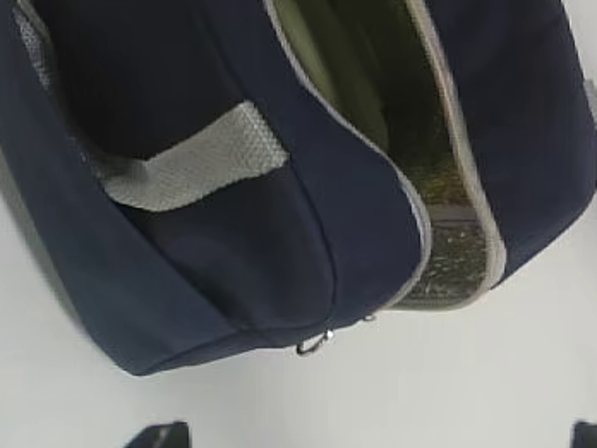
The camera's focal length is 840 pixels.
Along the camera's viewing axis, the spot at 460,387 is 49.2 cm out.
Along the camera's viewing axis, the spot at 391,419 is 47.1 cm out.
Along the camera's viewing axis, the spot at 127,419 is 40.2 cm out.
